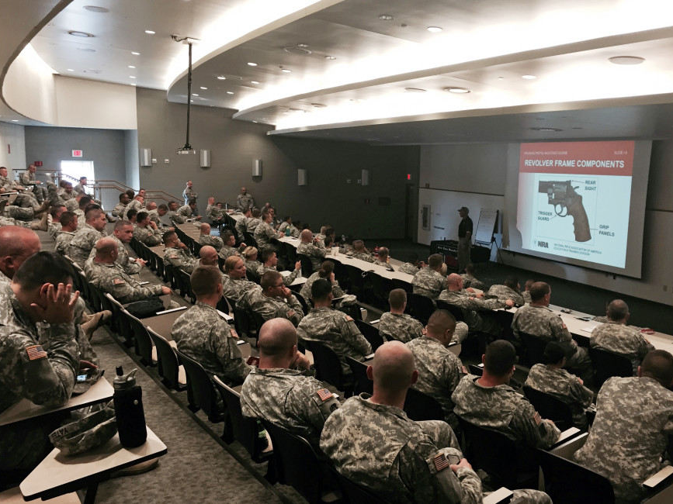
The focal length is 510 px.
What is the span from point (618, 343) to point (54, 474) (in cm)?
493

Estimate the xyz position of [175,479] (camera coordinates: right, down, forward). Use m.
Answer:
(-1.07, 1.51, 3.39)

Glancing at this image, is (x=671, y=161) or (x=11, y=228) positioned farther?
(x=671, y=161)

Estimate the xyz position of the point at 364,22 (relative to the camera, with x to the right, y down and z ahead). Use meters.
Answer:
(0.30, -2.44, 5.38)

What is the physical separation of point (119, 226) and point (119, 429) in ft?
17.6

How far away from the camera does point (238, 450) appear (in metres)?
3.84

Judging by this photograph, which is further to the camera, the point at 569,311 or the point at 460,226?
the point at 460,226

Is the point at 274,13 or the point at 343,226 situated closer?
the point at 274,13

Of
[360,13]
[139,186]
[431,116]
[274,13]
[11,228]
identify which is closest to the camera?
[11,228]

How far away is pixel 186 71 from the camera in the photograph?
1054 cm

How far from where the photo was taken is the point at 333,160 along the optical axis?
68.5 ft

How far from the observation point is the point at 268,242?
1146 centimetres

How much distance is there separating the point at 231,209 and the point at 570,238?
412 inches

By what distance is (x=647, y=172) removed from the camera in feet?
35.3

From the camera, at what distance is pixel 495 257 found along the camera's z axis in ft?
51.0

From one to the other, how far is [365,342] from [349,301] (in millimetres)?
1781

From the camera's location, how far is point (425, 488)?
2.22m

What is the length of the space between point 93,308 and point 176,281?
53.5 inches

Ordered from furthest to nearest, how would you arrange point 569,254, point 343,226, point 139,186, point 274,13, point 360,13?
1. point 343,226
2. point 139,186
3. point 569,254
4. point 274,13
5. point 360,13

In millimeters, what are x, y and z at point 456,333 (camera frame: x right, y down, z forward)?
(1272, 870, 5347)

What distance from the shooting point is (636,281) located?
37.1 feet

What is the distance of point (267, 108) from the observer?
13.5 metres

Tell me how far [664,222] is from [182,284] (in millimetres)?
9967
